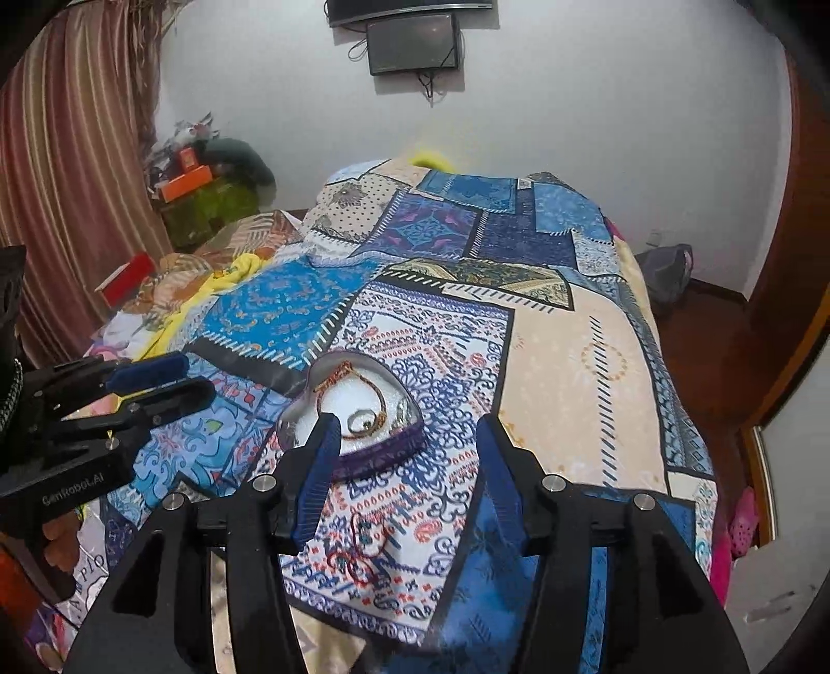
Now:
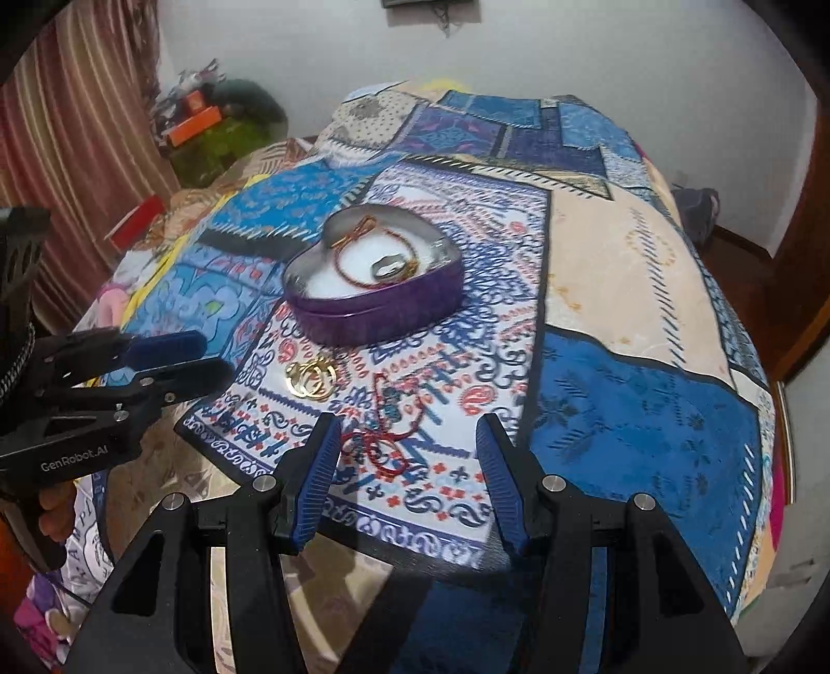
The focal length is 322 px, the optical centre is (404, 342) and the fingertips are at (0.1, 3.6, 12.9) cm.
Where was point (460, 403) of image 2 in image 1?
[415, 533]
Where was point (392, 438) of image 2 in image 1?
[365, 557]
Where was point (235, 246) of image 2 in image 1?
[228, 363]
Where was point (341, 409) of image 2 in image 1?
[327, 532]
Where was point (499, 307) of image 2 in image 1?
[451, 450]
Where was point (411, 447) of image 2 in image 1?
[378, 564]
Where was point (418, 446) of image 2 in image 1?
[383, 563]
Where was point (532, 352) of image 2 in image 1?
[472, 493]
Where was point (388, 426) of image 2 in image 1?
[362, 549]
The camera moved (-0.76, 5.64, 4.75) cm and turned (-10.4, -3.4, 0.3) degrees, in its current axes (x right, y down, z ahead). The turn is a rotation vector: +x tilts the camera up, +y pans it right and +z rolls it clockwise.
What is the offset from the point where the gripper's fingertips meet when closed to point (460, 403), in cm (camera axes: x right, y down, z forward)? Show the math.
Match in image 1: (415, 533)
Lens distortion: too large to triangulate
Depth by eye ≈ 14.0 cm
Right of the camera = (x − centre x) × depth / focal length = (460 − 404) × 14.0 / 322 = 2.4 cm
Down from the camera = (y − centre y) × depth / focal length = (403 − 342) × 14.0 / 322 = 2.7 cm
Offset = (right, down, depth) − fingertips = (2.4, 2.7, 14.0) − (0.1, 3.6, 12.9) = (2.3, -0.9, 1.1) cm
Between the fingers? maybe
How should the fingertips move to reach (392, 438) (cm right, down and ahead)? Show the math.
Match in image 1: (365, 557)
Lens distortion: too large to triangulate
Depth by eye ≈ 13.4 cm
Right of the camera = (x − centre x) × depth / focal length = (392 − 404) × 13.4 / 322 = -0.5 cm
Down from the camera = (y − centre y) × depth / focal length = (438 − 342) × 13.4 / 322 = 4.0 cm
Offset = (right, down, depth) − fingertips = (-0.5, 4.0, 13.4) − (0.1, 3.6, 12.9) = (-0.6, 0.4, 0.5) cm
Between the fingers? yes
